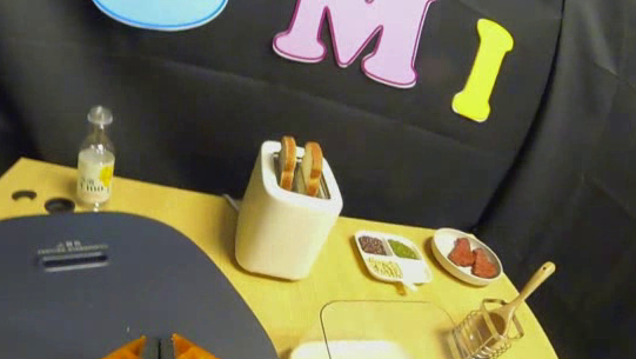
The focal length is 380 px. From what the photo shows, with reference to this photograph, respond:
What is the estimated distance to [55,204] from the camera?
52.1 cm

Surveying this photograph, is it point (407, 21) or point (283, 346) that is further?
point (407, 21)

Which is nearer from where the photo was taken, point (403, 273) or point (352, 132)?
point (403, 273)

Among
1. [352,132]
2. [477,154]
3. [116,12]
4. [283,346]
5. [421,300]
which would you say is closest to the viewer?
[283,346]

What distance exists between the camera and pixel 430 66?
79.7 centimetres

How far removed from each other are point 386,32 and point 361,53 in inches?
3.12

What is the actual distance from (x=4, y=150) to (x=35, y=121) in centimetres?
11.3

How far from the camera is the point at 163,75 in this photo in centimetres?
63.2

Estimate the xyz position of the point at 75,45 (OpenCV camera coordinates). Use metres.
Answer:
(-0.423, -0.290, 0.543)

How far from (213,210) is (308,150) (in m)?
0.246

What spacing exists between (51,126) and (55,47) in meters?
0.184

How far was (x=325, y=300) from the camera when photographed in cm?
57.0

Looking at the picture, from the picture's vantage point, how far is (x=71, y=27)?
1.720 ft

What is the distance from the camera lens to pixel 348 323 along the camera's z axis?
533 millimetres

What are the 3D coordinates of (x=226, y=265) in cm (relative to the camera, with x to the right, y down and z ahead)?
(-13.5, 15.1, 55.6)

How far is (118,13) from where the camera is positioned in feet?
1.803

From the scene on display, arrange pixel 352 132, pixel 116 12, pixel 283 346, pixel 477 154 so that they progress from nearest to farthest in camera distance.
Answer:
pixel 283 346 < pixel 116 12 < pixel 352 132 < pixel 477 154

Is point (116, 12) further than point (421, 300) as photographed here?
No

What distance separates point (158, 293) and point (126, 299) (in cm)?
2.0

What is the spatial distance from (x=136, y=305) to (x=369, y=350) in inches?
15.66

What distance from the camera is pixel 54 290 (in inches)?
6.34

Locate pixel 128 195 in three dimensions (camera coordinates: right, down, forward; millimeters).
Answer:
(-345, 37, 626)

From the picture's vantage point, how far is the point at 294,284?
57.9cm
